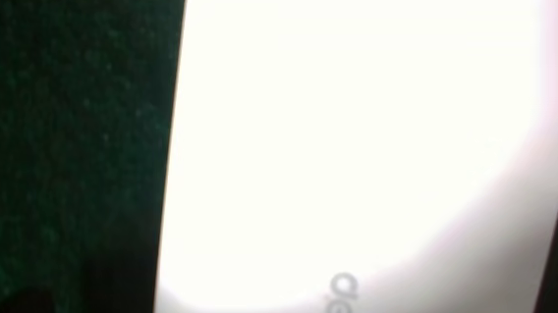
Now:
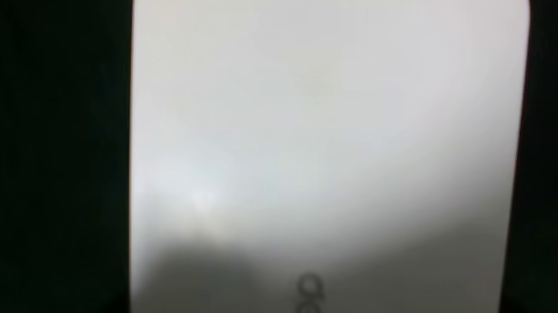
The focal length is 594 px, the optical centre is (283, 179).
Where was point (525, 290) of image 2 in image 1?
out of view
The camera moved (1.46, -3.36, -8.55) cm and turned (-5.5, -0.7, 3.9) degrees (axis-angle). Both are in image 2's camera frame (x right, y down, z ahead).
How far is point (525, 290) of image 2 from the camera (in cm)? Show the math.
In image 1: out of view, so can't triangulate
Depth ~ 20.9 cm
